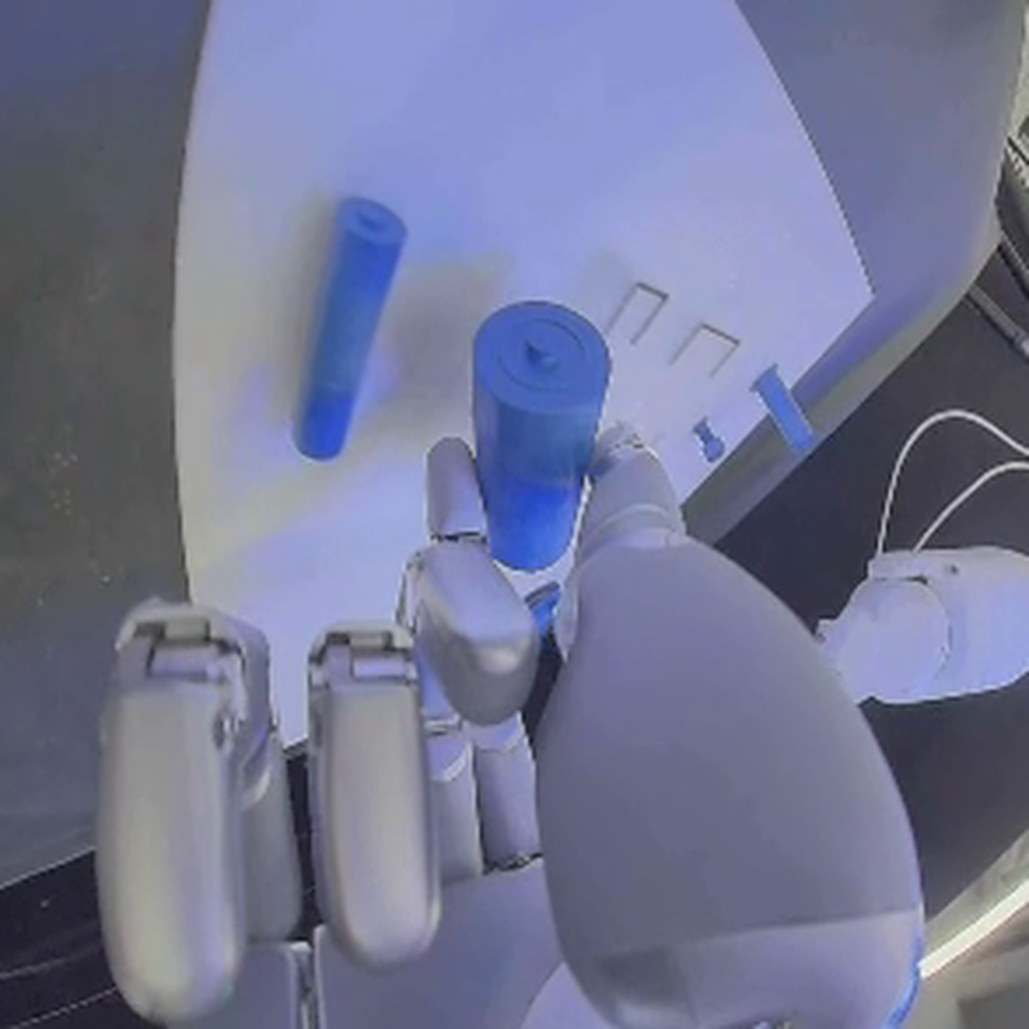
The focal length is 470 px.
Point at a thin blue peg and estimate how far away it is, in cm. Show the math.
Location: (351, 323)
Opposite edges: (313, 455), (376, 204)
Size in the image = sqrt((376 - 313)^2 + (455 - 204)^2) = 259 px
Real size ≈ 4.8 cm
Distance = focal length * real size / size in the image = 470 * 4.8 / 259 = 8.7 cm
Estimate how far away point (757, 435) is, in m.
0.403
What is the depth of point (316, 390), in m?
0.092
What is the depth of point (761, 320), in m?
0.211
